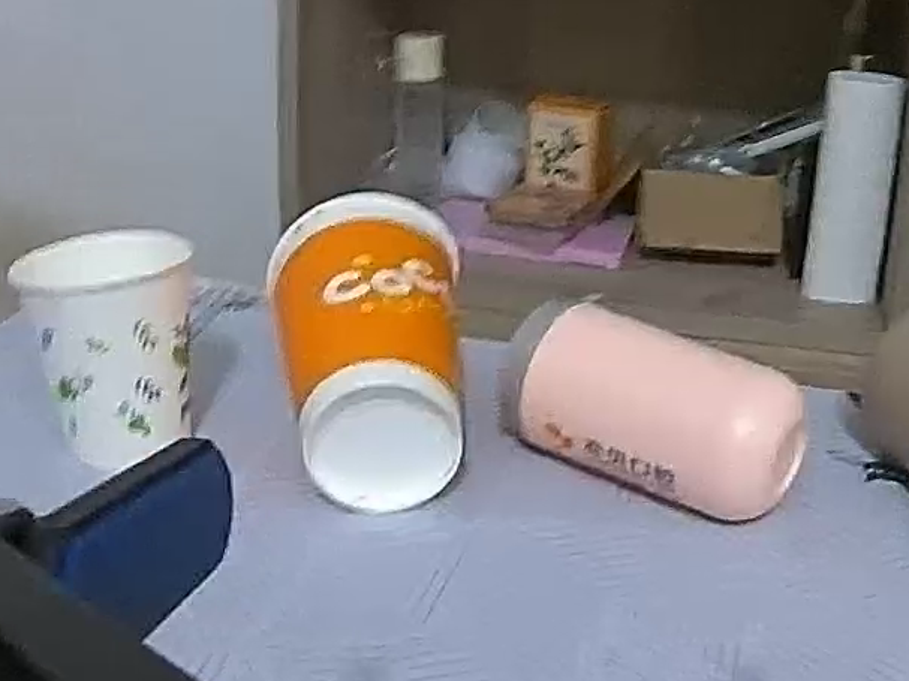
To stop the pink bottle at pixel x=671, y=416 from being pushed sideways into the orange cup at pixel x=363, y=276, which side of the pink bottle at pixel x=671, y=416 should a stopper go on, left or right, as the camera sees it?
Left.

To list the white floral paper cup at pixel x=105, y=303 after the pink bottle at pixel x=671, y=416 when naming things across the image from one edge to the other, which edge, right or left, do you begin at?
Right.

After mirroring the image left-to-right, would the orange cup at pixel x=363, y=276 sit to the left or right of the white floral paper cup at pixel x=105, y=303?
Left.

